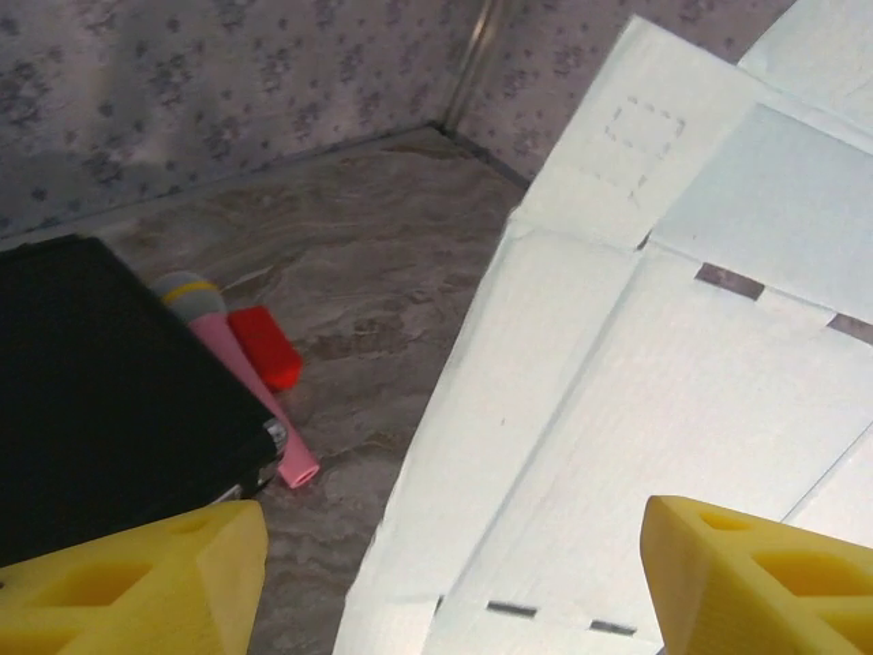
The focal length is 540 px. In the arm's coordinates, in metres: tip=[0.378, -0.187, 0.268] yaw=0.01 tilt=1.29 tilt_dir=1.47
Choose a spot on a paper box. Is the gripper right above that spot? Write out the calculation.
Paper box: at (614, 410)
Where the gripper would land: below the picture
Offset right in the picture: about 0.057 m
Offset up in the picture: about 0.053 m
Picture right, in the arm's axes = (cos(yaw), sin(yaw)) = (cos(0.01), sin(0.01)) = (1.000, 0.010)
Picture up, in the arm's axes = (-sin(yaw), cos(yaw)) = (-0.010, 1.000)
Move = offset right * picture right + offset up * picture up = 0.057 * (1.000, 0.010) + 0.053 * (-0.010, 1.000) = (0.056, 0.054) m
New position = tip + move = (0.378, -0.187) + (0.056, 0.054) = (0.434, -0.133) m
Distance to move = sqrt(0.056^2 + 0.054^2) = 0.078 m
Lined up (within 0.02 m)? 0.078 >= 0.02, so no
